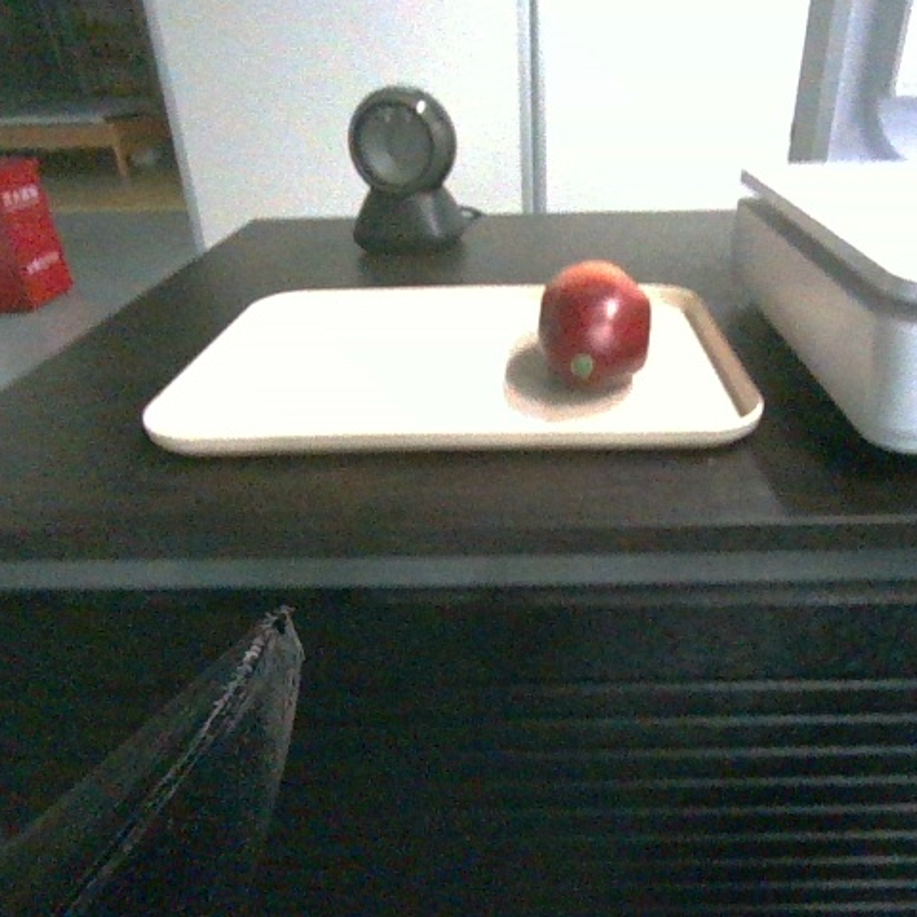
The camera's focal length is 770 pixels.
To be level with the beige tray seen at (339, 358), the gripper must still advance 36.0 centimeters.
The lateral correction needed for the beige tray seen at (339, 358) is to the left.
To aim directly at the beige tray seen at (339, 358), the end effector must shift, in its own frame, down.
